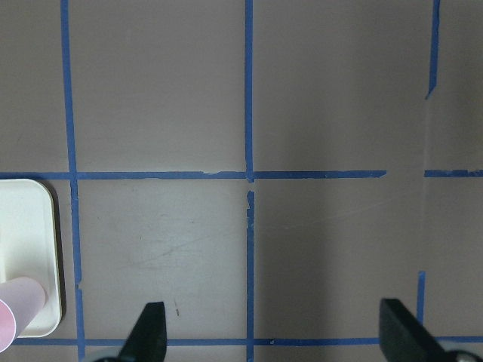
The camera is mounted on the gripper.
[INFO] side offset from the fingertips to the pink cup at [23, 296]: 293 millimetres to the left
[INFO] jaw tips to the pink cup at [23, 296] forward along the gripper's pointing direction: 266 millimetres
